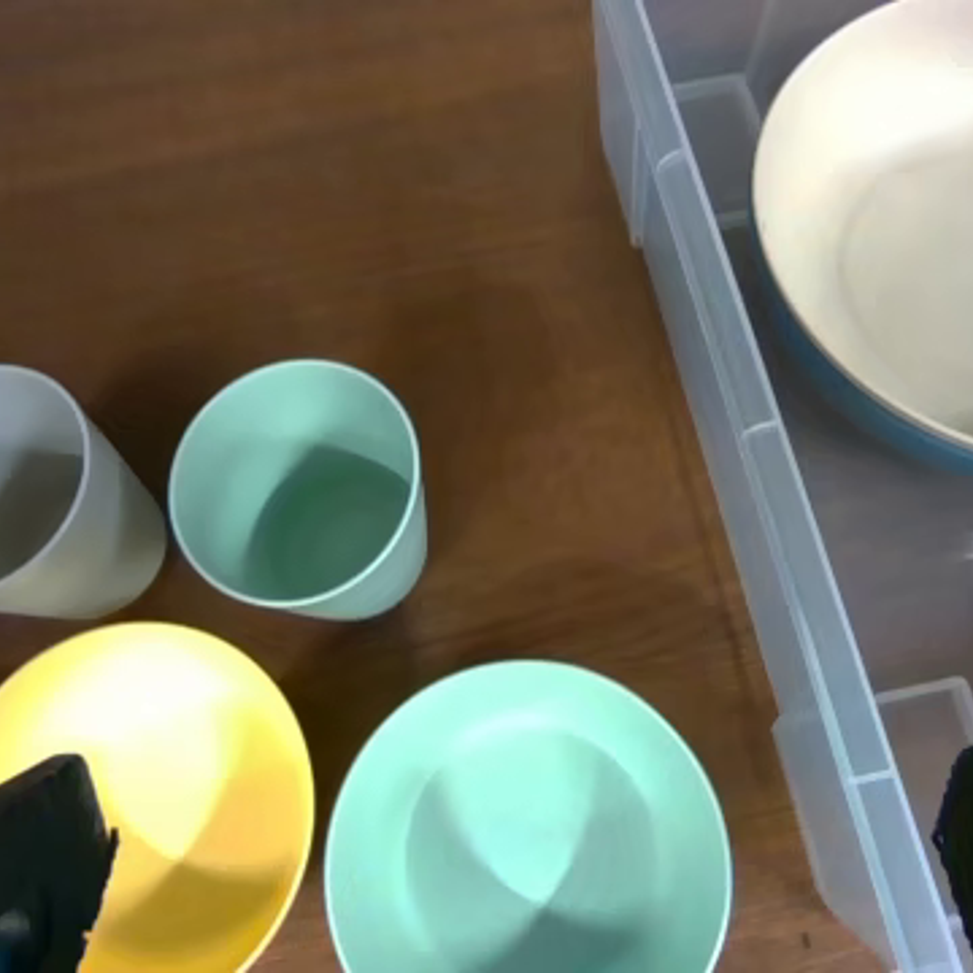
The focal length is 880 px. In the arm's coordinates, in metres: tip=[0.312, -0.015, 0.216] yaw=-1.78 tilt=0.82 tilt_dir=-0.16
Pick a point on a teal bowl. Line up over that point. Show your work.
Teal bowl: at (525, 847)
Where the gripper would land: (560, 812)
Error right in the picture ≈ -0.012 m
Error up in the picture ≈ -0.012 m
Picture right, in the arm's axes = (cos(yaw), sin(yaw)) = (cos(-1.78), sin(-1.78)) = (-0.208, -0.978)
Picture up, in the arm's axes = (-sin(yaw), cos(yaw)) = (0.978, -0.208)
Move = error right × picture right + error up × picture up = -0.012 × (-0.208, -0.978) + (-0.012) × (0.978, -0.208) = (-0.009, 0.014) m
New position = tip + move = (0.312, -0.015) + (-0.009, 0.014) = (0.303, -0.001) m
Distance to move = √((-0.009)² + 0.014²) = 0.017 m
Lined up before moving (within 0.02 m)? 0.017 < 0.02, so yes
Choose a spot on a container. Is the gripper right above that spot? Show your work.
Container: at (928, 577)
Where the gripper would land: (560, 812)
Error right in the picture ≈ 0.139 m
Error up in the picture ≈ 0.084 m
Picture right, in the arm's axes = (cos(yaw), sin(yaw)) = (cos(-1.78), sin(-1.78)) = (-0.208, -0.978)
Picture up, in the arm's axes = (-sin(yaw), cos(yaw)) = (0.978, -0.208)
Move = error right × picture right + error up × picture up = 0.139 × (-0.208, -0.978) + 0.084 × (0.978, -0.208) = (0.053, -0.153) m
New position = tip + move = (0.312, -0.015) + (0.053, -0.153) = (0.365, -0.168) m
Distance to move = √(0.053² + (-0.153)²) = 0.162 m
Lined up (within 0.02 m)? 0.162 ≥ 0.02, so no
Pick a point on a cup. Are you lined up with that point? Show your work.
Cup: at (298, 514)
Where the gripper would land: (560, 812)
Error right in the picture ≈ -0.100 m
Error up in the picture ≈ 0.106 m
Picture right, in the arm's axes = (cos(yaw), sin(yaw)) = (cos(-1.78), sin(-1.78)) = (-0.208, -0.978)
Picture up, in the arm's axes = (-sin(yaw), cos(yaw)) = (0.978, -0.208)
Move = error right × picture right + error up × picture up = -0.100 × (-0.208, -0.978) + 0.106 × (0.978, -0.208) = (0.124, 0.076) m
New position = tip + move = (0.312, -0.015) + (0.124, 0.076) = (0.436, 0.061) m
Distance to move = √(0.124² + 0.076²) = 0.145 m
Lined up (within 0.02 m)? 0.145 ≥ 0.02, so no
